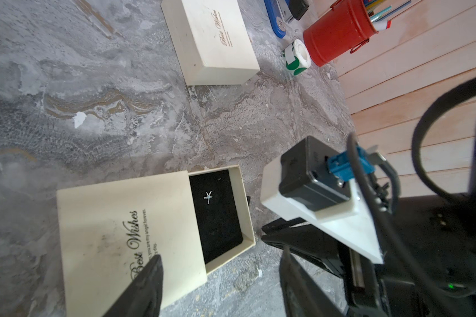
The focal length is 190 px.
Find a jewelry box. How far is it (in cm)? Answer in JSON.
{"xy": [121, 237], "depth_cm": 11.0}
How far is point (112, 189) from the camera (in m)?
0.113
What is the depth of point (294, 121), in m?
0.325
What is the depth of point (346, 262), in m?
0.144
